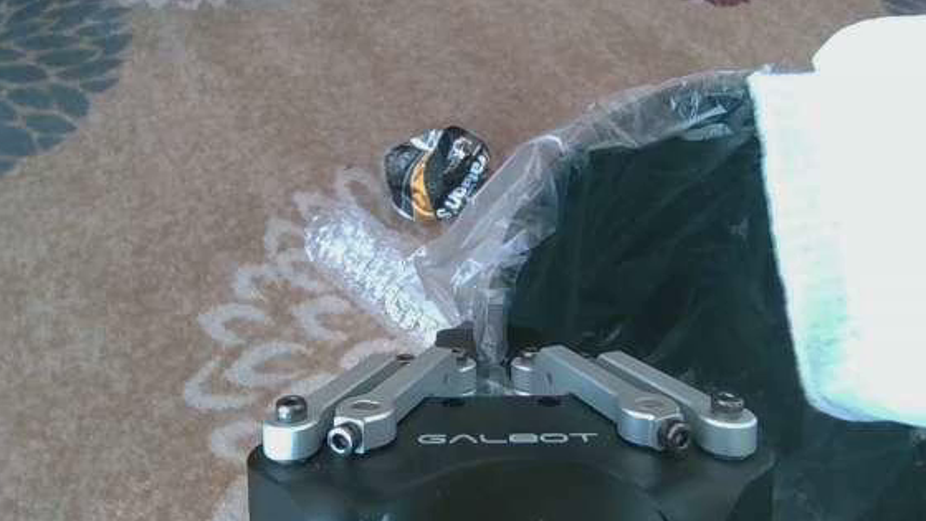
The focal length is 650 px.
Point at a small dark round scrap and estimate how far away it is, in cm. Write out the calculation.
Position in the image: (437, 171)
Edges: (385, 184), (488, 166)
Size in pixels = sqrt((488 - 385)**2 + (184 - 166)**2) = 105 px
True size ~ 9.4 cm
Distance = focal length * true size / size in pixels = 650 * 9.4 / 105 = 58.2 cm
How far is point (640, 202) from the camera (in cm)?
22.0
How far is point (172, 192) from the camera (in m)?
0.594
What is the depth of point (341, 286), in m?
0.553
